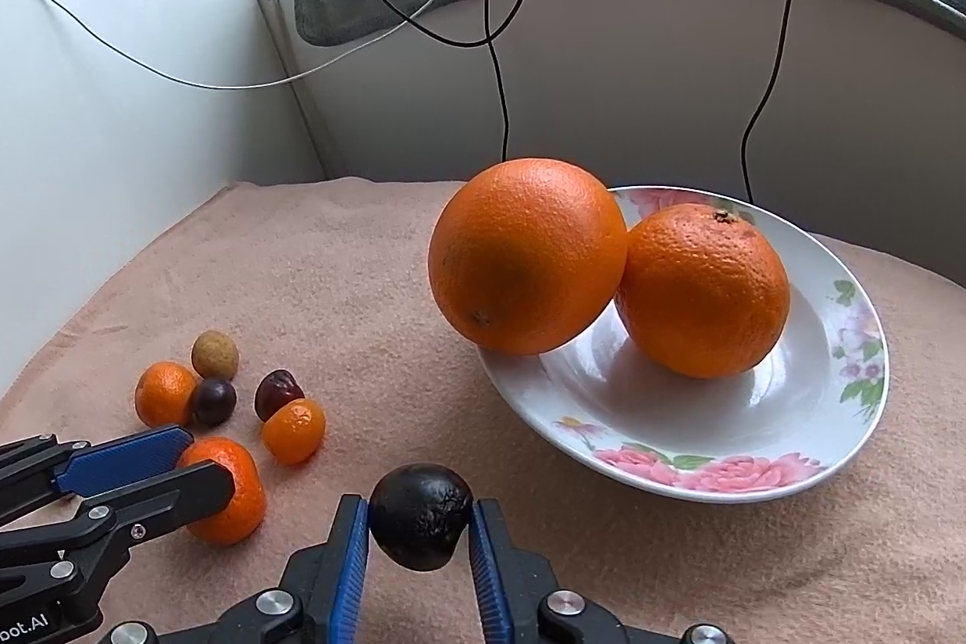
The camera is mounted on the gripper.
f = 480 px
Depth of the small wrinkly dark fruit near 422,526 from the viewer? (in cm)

11.1 centimetres

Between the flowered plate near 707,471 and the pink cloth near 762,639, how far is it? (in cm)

5.9 centimetres

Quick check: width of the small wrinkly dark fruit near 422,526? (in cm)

2.5 centimetres

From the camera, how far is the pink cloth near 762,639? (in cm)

10.3 centimetres

